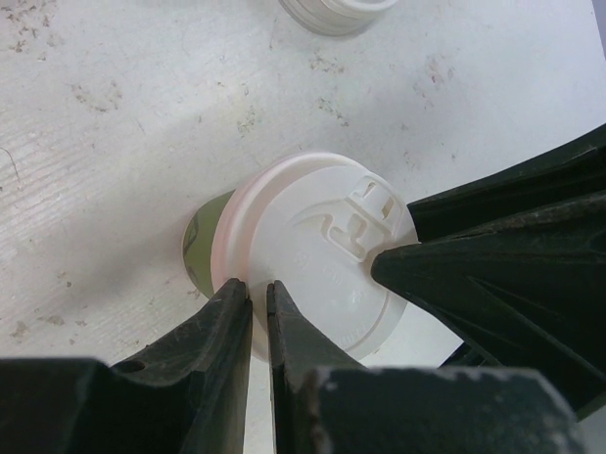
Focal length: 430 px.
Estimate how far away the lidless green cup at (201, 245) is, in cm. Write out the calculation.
True size ≈ 5.2 cm
Edges: (194, 286), (211, 199)
Size in the image = √((211 − 194)² + (286 − 199)²) = 89 px
Depth = focal length × true size / size in the image = 430 × 5.2 / 89 = 25.1 cm
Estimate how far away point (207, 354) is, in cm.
8.1
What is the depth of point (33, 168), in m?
0.218
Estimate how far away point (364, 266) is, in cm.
16.8
